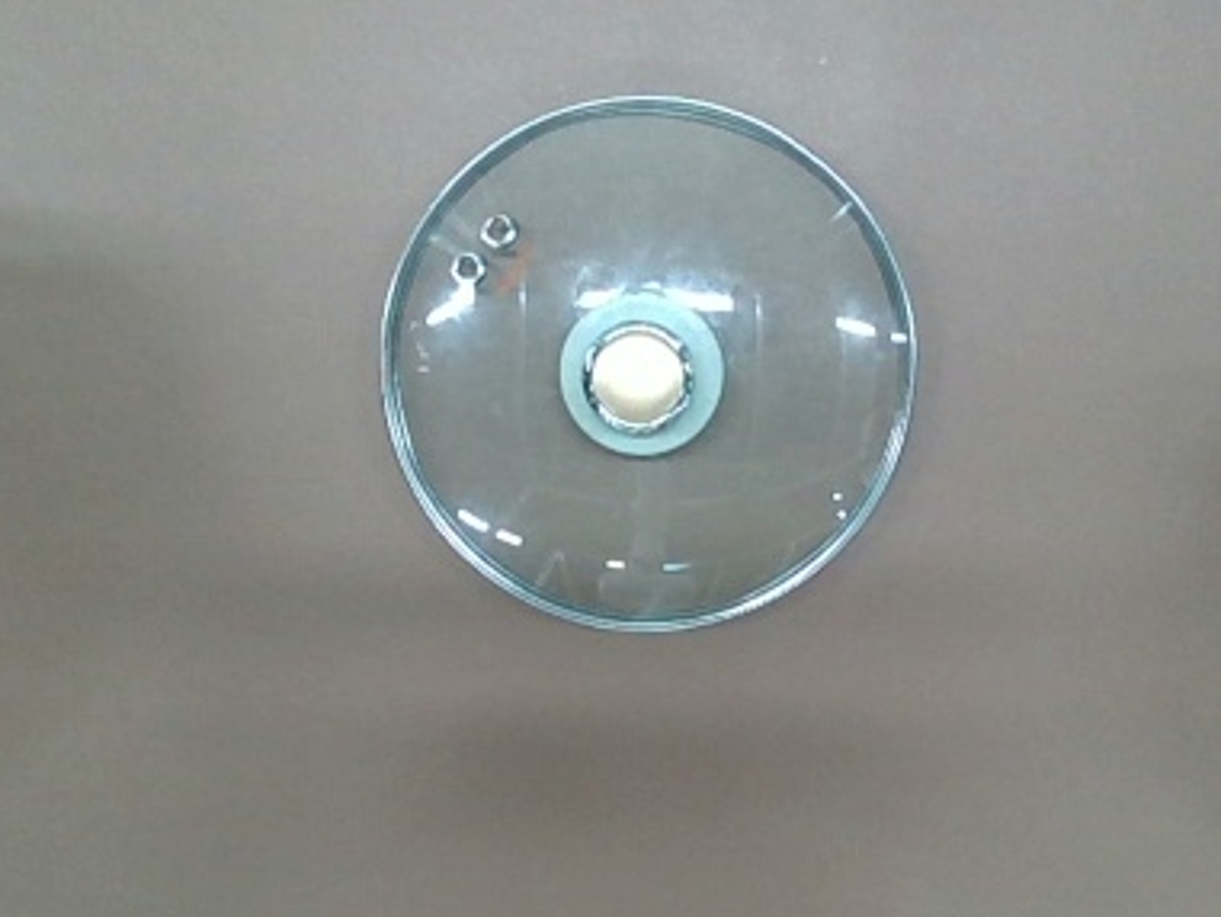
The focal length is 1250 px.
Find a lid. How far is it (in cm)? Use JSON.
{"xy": [648, 367], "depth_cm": 50.5}
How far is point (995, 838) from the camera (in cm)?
58.9
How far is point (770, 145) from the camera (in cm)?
54.7
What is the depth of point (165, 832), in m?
0.598
